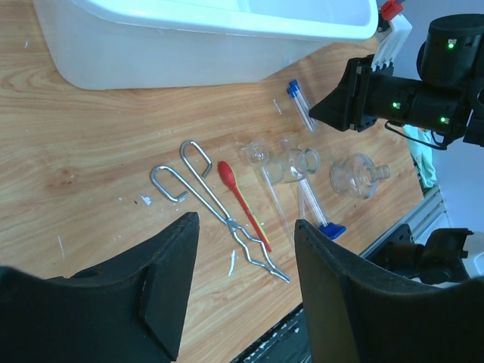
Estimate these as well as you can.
Which would be closer to the fingertips, the metal tweezers or the white bin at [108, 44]? -> the white bin
